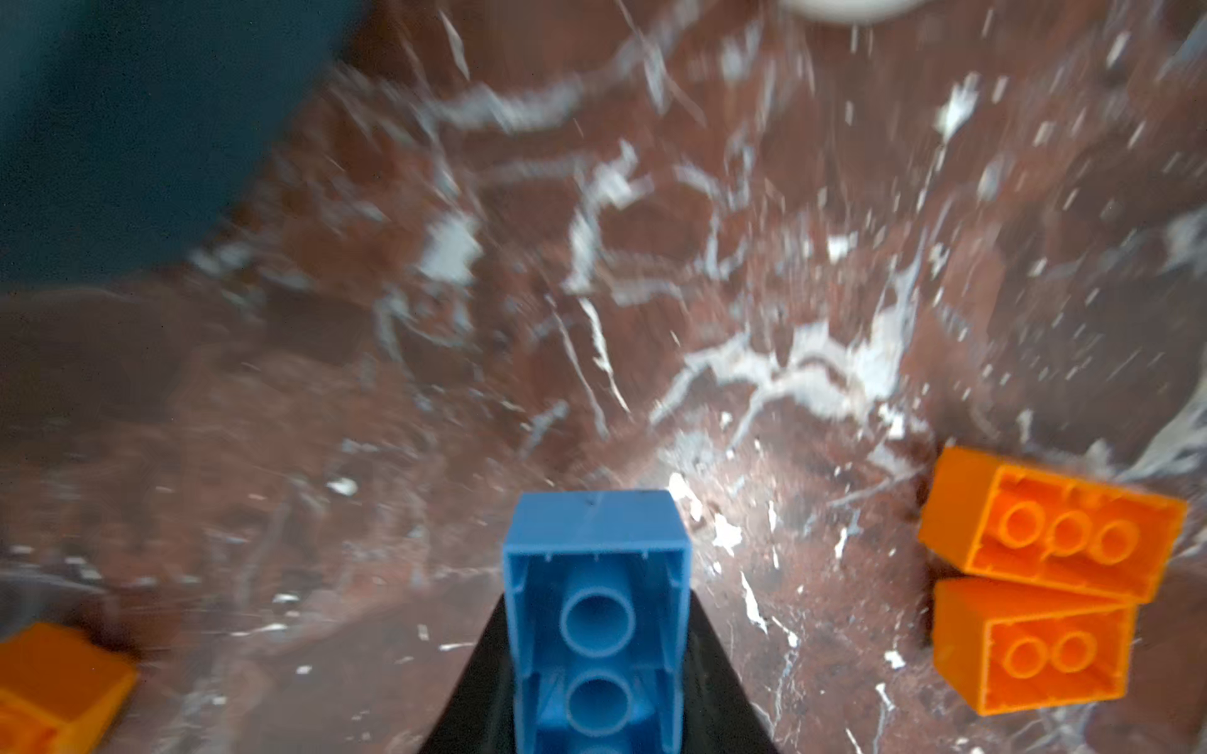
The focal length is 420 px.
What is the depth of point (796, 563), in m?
0.148
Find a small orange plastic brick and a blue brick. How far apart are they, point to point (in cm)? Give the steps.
Small orange plastic brick: pixel (1025, 524), depth ≈ 12.9 cm
Blue brick: pixel (597, 551), depth ≈ 7.0 cm
Gap in the image plane ≈ 13.1 cm
Depth gap = 12.9 − 7.0 = 5.9 cm
Straight-line distance = √(gap in the image plane² + depth gap²) = √(13.1² + 5.9²) = 14.4 cm
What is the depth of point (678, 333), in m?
0.134
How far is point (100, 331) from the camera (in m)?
0.124
